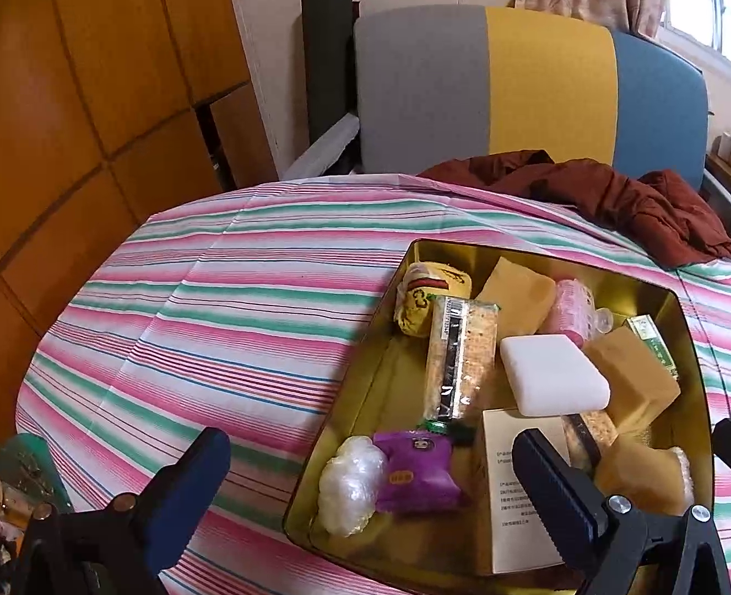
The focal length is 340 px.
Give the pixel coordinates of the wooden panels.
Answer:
(42, 165)

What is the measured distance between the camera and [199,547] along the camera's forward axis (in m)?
0.18

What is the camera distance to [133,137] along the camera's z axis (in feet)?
2.12

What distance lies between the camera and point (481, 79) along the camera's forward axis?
0.73 m

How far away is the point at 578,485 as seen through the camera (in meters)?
0.07

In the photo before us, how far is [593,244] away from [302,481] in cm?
41.9

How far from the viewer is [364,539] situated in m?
0.18

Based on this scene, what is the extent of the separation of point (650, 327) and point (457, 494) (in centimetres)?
22.5

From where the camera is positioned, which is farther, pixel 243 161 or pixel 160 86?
pixel 243 161

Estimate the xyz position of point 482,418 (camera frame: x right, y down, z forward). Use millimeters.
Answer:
(67, 67, 175)

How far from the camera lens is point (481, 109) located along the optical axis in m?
0.78

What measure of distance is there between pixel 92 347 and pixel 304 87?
1162 mm

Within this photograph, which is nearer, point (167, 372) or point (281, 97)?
point (167, 372)

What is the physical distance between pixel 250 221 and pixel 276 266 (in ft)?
0.48

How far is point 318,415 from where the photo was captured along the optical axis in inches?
10.02

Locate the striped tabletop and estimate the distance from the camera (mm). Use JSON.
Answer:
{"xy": [241, 331], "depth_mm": 333}

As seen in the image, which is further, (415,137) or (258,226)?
(415,137)

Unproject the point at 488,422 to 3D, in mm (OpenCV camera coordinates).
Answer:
(69, 69, 172)

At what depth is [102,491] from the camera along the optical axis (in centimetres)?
20.8
